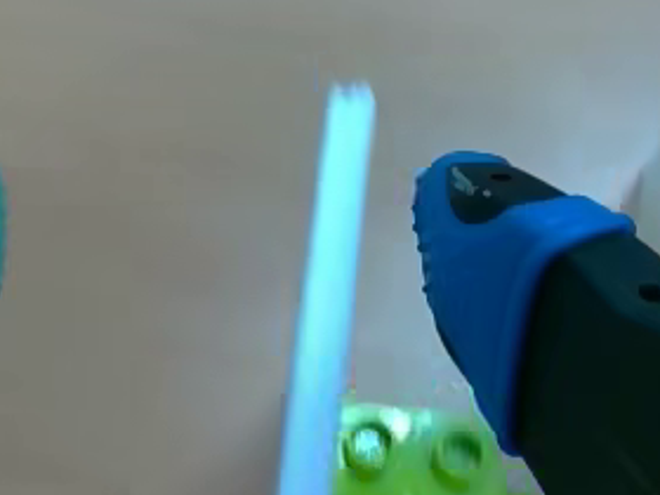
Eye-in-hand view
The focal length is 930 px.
3D distance between the spot at x=69, y=241 and the spot at x=503, y=83 = 11.6 cm.
lens-to-spot at x=100, y=408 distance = 20.0 cm.
the spot at x=404, y=48 to the spot at x=119, y=432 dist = 12.1 cm.
the spot at x=182, y=434 depth (from camera) = 19.8 cm.
